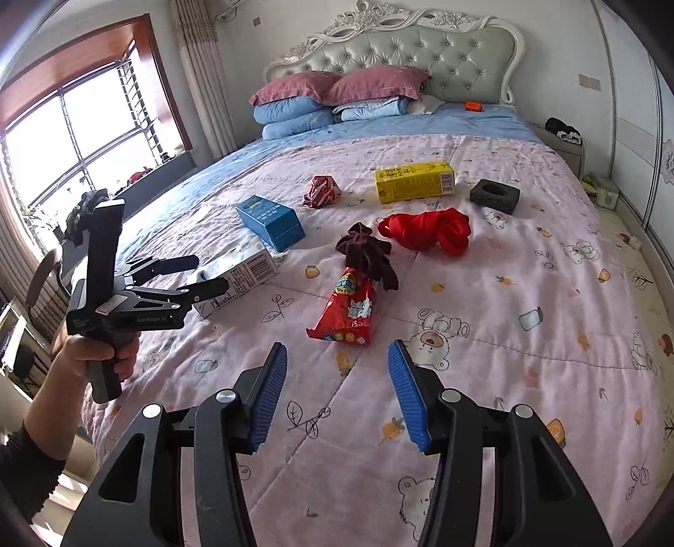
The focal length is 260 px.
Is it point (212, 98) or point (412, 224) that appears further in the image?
point (212, 98)

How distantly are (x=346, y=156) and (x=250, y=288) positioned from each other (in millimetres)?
497

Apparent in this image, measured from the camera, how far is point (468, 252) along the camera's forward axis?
9.84 inches

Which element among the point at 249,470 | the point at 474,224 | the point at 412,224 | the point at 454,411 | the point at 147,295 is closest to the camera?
the point at 454,411

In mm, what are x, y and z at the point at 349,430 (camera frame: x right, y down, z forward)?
(9, 95, 148)

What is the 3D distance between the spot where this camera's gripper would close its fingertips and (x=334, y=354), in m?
0.073

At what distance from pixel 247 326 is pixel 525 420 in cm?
24.2

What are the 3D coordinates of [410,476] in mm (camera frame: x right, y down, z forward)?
(43, 111, 114)

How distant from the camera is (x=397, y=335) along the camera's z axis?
199 mm

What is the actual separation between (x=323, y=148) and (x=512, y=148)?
0.588 metres

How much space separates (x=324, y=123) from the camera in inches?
55.89

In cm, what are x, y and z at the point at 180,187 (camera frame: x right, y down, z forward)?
(-90.6, -56.1, 124.7)

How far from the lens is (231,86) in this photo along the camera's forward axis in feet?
5.974

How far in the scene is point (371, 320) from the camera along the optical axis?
0.217m

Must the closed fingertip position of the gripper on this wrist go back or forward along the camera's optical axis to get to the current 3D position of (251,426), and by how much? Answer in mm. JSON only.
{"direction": "back", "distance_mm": 61}

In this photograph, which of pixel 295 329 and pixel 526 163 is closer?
pixel 295 329

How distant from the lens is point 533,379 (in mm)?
136

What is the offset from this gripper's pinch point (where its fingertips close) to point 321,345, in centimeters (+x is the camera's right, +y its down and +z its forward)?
(-1.3, 1.5, 8.0)

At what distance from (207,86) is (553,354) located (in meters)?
2.630

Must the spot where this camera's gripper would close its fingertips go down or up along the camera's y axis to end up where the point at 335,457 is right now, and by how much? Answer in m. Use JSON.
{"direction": "down", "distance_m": 0.072}

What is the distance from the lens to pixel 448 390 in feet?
0.253

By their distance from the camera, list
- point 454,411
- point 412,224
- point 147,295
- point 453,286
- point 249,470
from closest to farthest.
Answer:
point 454,411, point 249,470, point 147,295, point 453,286, point 412,224

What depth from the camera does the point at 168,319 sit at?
0.550 feet

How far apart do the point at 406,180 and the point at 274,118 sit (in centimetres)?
165.2

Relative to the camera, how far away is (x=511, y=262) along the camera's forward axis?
8.72 inches

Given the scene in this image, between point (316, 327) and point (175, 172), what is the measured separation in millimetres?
2271

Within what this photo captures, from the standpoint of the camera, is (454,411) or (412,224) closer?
(454,411)
